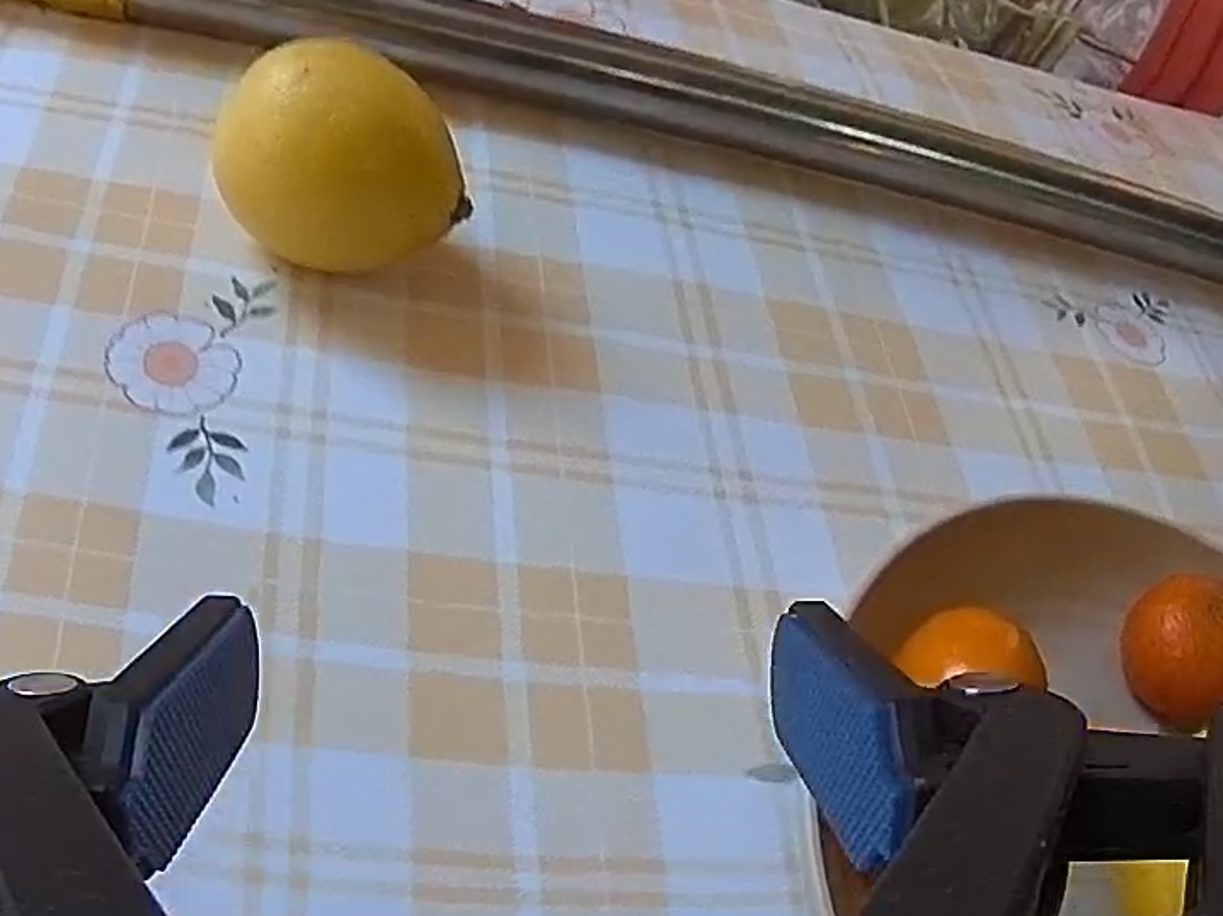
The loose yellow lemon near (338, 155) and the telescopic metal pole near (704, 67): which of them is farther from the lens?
The telescopic metal pole.
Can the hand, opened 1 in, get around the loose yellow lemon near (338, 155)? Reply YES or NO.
NO
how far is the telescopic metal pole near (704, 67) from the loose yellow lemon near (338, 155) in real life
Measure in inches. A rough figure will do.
It's about 6 in.
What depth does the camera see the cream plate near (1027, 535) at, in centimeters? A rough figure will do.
29 cm or so.
